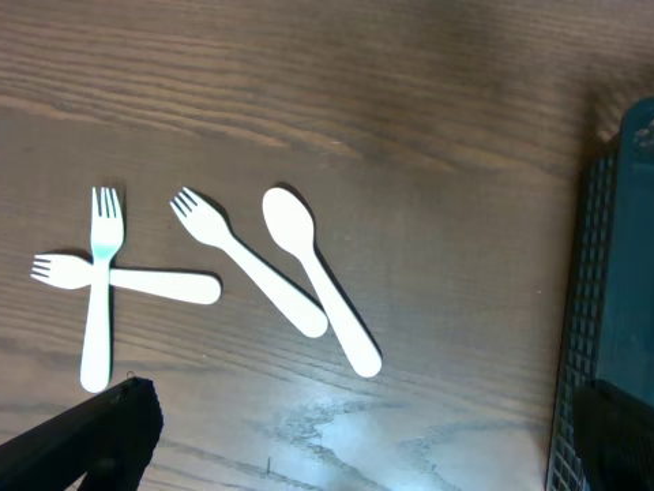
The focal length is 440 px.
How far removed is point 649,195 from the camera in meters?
0.314

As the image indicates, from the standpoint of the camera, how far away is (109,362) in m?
0.363

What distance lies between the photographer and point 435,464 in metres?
0.329

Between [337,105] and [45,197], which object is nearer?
[337,105]

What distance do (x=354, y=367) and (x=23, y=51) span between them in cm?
38.5

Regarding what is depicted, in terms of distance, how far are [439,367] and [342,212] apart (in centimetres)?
14.1

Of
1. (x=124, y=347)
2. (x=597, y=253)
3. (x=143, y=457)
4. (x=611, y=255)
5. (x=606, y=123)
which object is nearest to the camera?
(x=143, y=457)

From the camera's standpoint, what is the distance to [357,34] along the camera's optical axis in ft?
1.169

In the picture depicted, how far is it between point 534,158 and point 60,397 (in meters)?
0.422

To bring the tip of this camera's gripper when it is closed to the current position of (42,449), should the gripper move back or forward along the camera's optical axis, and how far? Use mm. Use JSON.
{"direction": "back", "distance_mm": 26}

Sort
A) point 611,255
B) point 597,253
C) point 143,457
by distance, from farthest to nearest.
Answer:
point 597,253, point 611,255, point 143,457

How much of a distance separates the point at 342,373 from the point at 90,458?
27.4 cm

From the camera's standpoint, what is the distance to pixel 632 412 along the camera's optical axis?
0.228 feet

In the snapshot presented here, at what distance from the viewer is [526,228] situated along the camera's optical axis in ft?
1.080

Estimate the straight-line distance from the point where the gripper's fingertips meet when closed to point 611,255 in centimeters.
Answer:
21.8

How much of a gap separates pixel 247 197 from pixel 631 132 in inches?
10.51

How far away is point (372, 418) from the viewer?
33.7 centimetres

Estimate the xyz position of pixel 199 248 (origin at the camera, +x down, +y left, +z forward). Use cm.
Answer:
(0.3, 10.1, 36.1)

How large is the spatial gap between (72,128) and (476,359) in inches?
14.85

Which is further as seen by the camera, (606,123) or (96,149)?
(96,149)

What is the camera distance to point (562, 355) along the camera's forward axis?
0.317 metres

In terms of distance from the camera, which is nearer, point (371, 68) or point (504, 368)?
point (504, 368)

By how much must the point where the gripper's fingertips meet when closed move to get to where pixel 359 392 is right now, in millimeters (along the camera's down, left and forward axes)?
(79, -19, 244)

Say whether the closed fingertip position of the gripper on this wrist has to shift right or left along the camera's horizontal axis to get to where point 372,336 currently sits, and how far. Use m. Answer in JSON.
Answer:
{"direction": "right", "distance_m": 0.030}

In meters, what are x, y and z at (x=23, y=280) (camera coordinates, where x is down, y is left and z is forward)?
(0.029, 0.248, 0.379)

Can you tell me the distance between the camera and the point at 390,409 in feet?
1.100

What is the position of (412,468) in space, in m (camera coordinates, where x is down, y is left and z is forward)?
(0.170, -0.065, 0.331)
